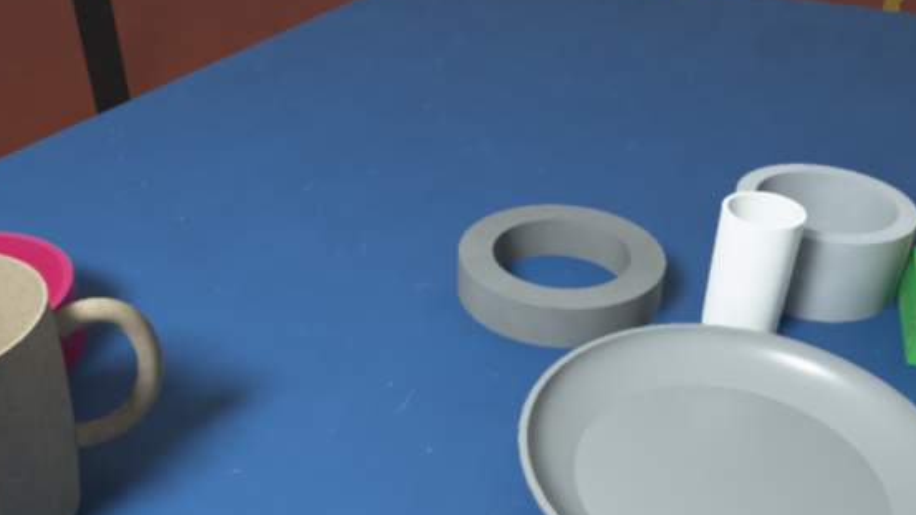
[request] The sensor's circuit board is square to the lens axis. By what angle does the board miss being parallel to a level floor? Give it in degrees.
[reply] 60 degrees
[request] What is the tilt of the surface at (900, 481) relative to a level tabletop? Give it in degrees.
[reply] 27 degrees
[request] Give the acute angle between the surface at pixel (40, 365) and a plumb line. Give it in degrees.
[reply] 2 degrees
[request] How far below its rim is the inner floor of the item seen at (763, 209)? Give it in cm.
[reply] 7 cm
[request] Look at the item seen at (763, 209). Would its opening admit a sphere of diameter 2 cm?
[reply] Yes
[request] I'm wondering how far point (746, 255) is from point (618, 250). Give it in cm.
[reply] 9 cm
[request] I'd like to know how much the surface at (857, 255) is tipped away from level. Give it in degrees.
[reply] 90 degrees
